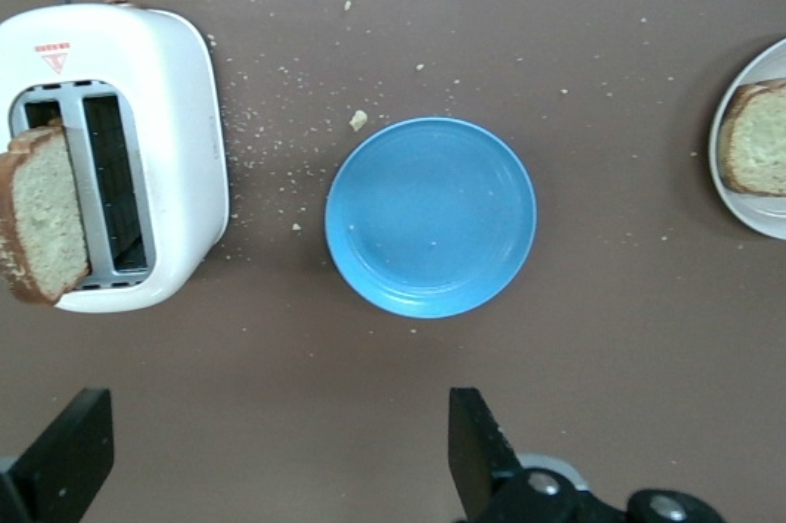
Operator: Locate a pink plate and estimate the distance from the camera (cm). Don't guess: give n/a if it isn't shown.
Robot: n/a
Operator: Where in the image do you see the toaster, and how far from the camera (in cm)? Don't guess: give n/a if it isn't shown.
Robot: [108, 171], 42 cm
